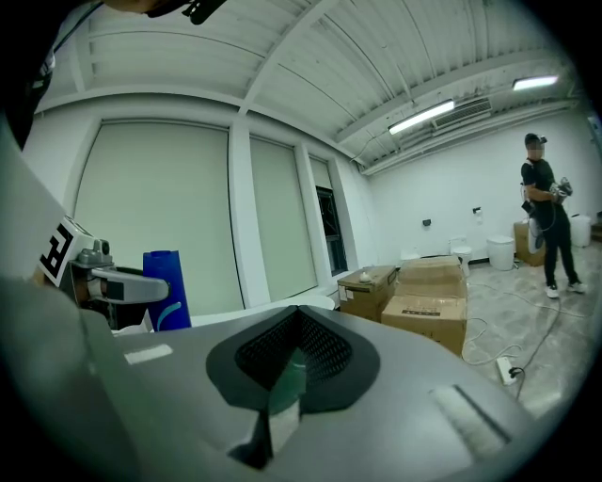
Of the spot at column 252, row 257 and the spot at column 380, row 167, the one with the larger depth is the spot at column 380, row 167.
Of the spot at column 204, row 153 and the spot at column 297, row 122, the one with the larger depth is the spot at column 297, row 122.
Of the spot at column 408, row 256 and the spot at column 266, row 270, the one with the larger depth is the spot at column 408, row 256.
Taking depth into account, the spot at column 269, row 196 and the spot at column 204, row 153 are 3 ft apart.
